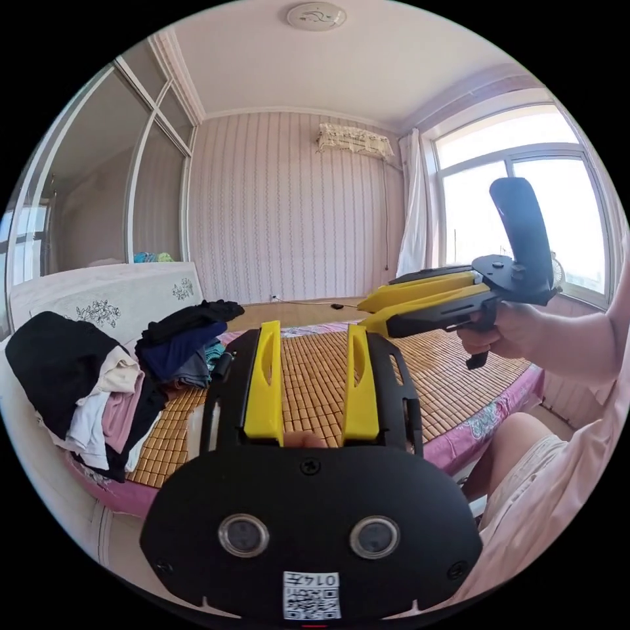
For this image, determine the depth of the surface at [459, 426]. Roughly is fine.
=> 45 centimeters
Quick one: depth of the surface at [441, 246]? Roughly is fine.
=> 220 centimeters
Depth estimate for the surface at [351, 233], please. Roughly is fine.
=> 244 centimeters
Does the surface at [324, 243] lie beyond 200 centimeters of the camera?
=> Yes
